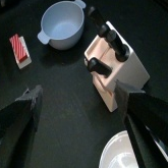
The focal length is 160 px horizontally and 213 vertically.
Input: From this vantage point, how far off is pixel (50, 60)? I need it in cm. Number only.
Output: 43.3
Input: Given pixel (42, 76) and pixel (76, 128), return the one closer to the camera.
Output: pixel (76, 128)
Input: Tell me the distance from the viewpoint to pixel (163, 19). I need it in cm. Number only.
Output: 45.4
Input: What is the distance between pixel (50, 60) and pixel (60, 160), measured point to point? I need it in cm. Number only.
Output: 20.4
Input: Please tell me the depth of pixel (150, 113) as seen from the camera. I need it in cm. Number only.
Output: 9.8
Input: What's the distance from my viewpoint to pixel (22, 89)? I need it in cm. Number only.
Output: 39.7
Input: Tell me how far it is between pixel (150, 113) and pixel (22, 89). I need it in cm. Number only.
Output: 35.7
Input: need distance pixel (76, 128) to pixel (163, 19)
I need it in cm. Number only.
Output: 33.2
